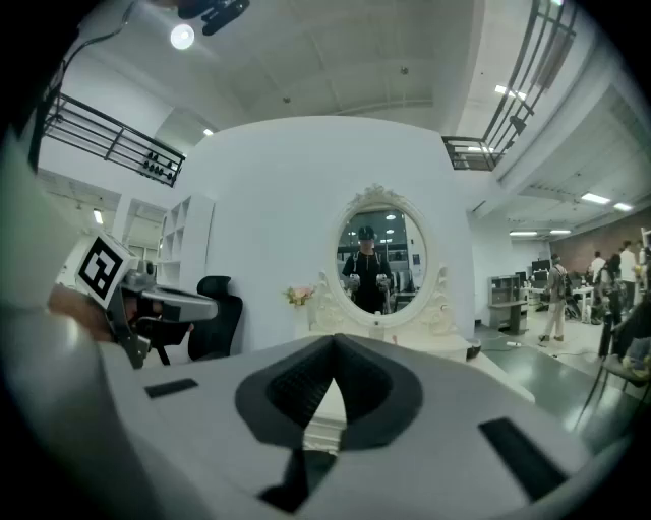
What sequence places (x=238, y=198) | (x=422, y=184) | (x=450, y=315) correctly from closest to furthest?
(x=450, y=315) → (x=422, y=184) → (x=238, y=198)

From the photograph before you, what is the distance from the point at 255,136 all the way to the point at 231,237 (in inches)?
45.77

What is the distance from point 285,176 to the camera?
40.65 inches

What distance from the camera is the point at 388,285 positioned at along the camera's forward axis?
0.738 m

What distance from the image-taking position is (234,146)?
1448mm

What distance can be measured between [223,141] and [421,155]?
247.8cm

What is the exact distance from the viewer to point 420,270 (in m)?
0.688

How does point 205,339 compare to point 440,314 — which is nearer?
point 440,314

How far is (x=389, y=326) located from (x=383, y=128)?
4.031 feet

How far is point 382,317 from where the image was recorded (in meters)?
0.686

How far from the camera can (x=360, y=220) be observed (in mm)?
816

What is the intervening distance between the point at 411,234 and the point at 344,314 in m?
0.533

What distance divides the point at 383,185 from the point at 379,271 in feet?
1.553

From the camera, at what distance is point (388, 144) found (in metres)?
0.805

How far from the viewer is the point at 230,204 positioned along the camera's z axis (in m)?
1.243

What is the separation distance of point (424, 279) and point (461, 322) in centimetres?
28.1

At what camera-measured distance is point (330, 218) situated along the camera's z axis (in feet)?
2.791

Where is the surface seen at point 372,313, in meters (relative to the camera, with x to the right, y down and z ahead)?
(0.221, 0.280, 0.739)

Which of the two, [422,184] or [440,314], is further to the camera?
[422,184]

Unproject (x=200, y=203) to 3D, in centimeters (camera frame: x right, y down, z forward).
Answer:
(-129.7, -55.5, 123.8)

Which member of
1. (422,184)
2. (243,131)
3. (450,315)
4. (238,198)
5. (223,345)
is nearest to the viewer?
(450,315)

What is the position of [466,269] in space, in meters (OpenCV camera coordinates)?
(0.660, 0.055, 0.594)

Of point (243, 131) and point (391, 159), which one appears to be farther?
point (243, 131)
